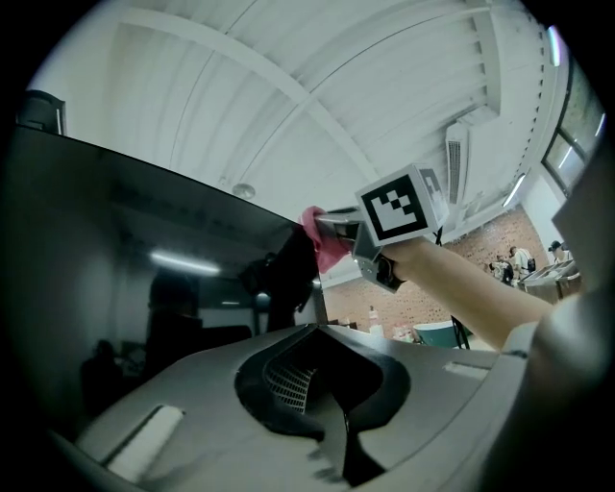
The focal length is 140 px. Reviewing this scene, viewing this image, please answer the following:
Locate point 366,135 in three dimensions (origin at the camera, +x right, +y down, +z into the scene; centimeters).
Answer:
(51.1, -98.4, 105.8)

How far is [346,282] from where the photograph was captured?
4.55 meters

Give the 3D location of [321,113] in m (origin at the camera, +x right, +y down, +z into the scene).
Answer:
(0.090, -0.976, 0.844)

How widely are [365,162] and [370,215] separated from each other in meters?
1.49

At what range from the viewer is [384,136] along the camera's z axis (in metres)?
1.06

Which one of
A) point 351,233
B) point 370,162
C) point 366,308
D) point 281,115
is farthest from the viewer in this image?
point 366,308

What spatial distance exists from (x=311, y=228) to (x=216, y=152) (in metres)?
1.38

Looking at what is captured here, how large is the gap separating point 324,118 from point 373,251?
120.9 centimetres

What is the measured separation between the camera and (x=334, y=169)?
1.39 m

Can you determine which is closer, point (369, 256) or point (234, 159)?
point (369, 256)

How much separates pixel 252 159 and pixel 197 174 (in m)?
0.59

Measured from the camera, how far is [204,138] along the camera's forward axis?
0.87 meters

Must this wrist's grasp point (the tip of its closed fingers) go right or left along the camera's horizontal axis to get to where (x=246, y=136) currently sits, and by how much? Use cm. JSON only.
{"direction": "left", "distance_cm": 51.7}

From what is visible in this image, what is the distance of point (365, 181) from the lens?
1.56 metres

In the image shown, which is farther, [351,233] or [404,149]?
[404,149]

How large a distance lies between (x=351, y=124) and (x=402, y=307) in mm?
4019

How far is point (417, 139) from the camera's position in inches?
41.58

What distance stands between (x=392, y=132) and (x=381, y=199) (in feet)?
4.96

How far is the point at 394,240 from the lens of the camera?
12.6cm

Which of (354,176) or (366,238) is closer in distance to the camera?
(366,238)

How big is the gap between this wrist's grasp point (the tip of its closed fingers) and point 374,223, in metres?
0.10

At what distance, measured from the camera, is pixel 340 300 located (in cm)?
446.8

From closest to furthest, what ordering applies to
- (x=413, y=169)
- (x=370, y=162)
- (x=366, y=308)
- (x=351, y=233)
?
(x=413, y=169) → (x=351, y=233) → (x=370, y=162) → (x=366, y=308)

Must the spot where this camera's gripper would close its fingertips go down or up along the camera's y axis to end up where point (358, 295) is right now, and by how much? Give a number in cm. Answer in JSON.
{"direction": "down", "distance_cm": 143.9}

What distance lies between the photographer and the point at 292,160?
1.24m

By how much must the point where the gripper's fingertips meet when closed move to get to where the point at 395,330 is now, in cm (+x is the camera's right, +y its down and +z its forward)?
(214.7, 204.4, 290.8)

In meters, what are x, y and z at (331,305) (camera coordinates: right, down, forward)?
(0.730, 1.966, 4.614)
